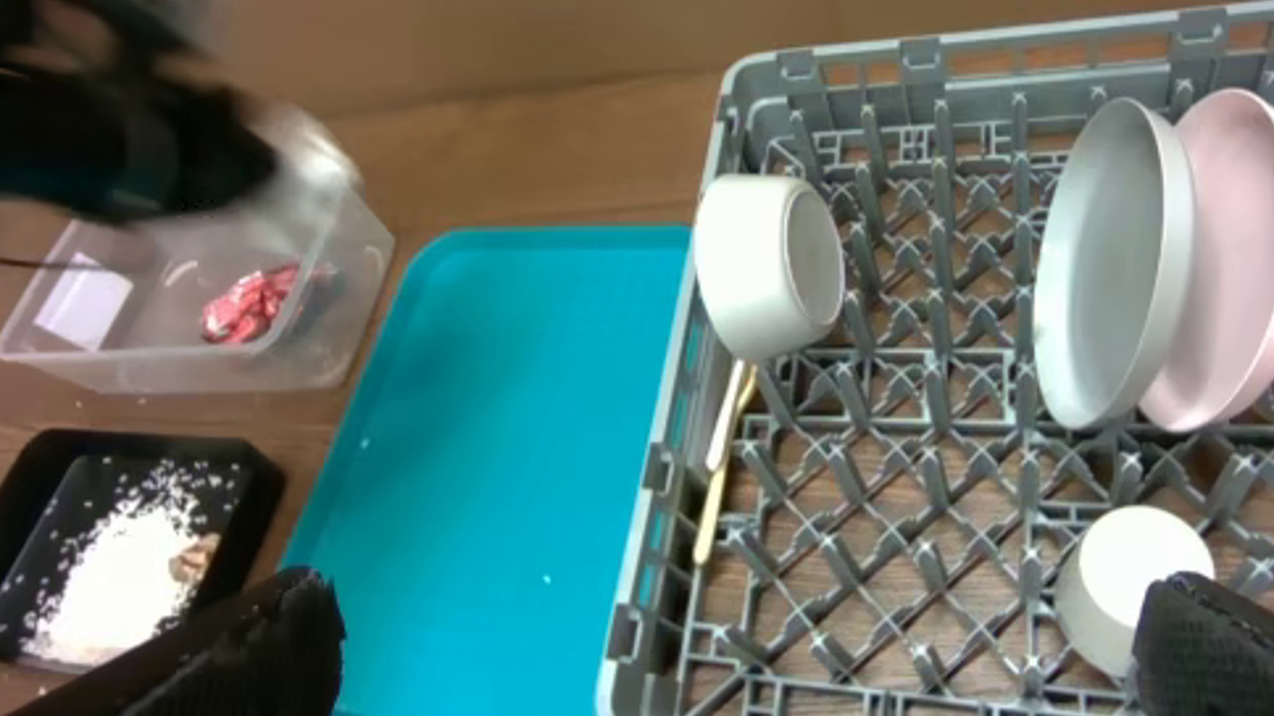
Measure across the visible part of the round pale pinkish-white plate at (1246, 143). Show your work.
Actual size ~ 15.8 cm
Edges: (1218, 420), (1260, 102)
Size in pixels = sqrt((1260 - 1218)**2 + (420 - 102)**2) = 321 px
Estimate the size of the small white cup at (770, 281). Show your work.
Actual size ~ 10.4 cm
Edges: (759, 176), (778, 354)
Size in pixels = sqrt((778 - 759)**2 + (354 - 176)**2) = 179 px
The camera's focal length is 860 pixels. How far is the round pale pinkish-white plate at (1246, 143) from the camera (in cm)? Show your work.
Distance from the camera = focal length * actual size / size in pixels = 860 * 15.8 / 321 = 42.3 cm
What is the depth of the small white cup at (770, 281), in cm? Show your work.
Distance from the camera = focal length * actual size / size in pixels = 860 * 10.4 / 179 = 50.0 cm
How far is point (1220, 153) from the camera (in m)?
0.461
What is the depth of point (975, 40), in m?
0.615
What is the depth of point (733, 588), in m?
0.542
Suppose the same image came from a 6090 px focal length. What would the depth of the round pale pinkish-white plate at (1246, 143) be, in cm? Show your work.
Distance from the camera = focal length * actual size / size in pixels = 6090 * 15.8 / 321 = 299.8 cm
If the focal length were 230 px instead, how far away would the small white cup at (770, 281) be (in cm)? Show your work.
Distance from the camera = focal length * actual size / size in pixels = 230 * 10.4 / 179 = 13.4 cm
